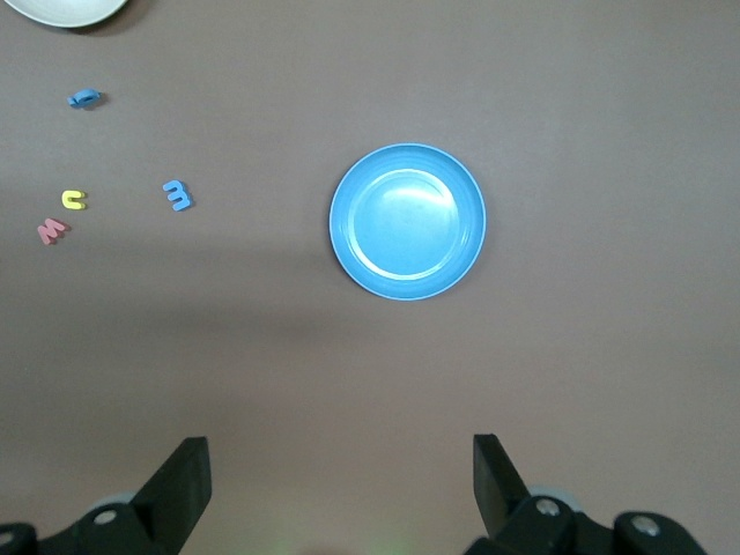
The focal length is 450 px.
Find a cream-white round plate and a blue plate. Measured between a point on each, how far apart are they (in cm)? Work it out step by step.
Cream-white round plate: pixel (65, 17), depth ~ 52.9 cm
Blue plate: pixel (407, 216), depth ~ 58.1 cm
Difference across the image ~ 47.1 cm
Depth difference = 58.1 - 52.9 = 5.2 cm
Straight-line distance = sqrt(difference across the image**2 + depth difference**2) = sqrt(47.1**2 + 5.2**2) = 47.4 cm
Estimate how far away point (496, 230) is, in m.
0.589
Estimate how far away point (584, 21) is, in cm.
54.5
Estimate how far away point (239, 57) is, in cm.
54.9
